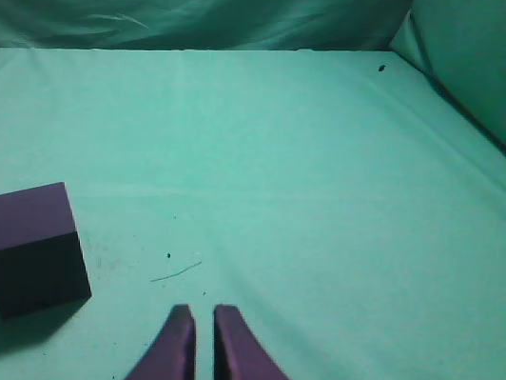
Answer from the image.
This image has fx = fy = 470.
### How much lateral travel brings the tool tip in line with the cube block at <29, 258> in centimeters?
9.6 left

### Distance from the jaw tips to the cube block at <29, 258> along the approach axis in centimeters? Leave out the unit.
13.5

